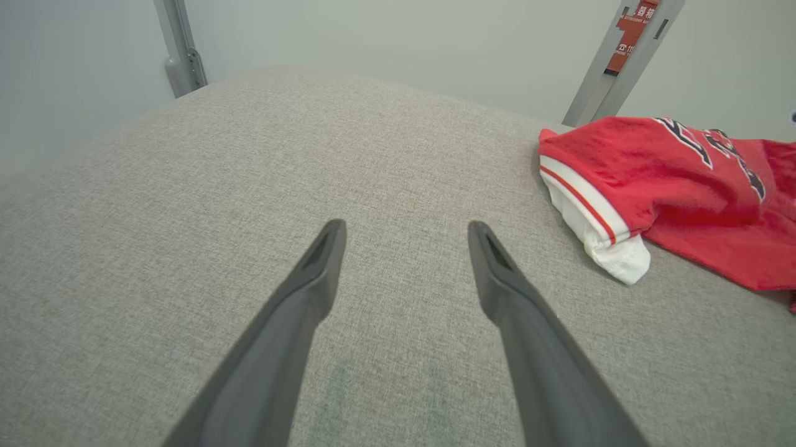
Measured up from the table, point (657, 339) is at zero centimetres.
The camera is seventeen centimetres above the table.
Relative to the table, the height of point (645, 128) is seven centimetres.
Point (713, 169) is five centimetres above the table.
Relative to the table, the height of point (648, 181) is five centimetres.
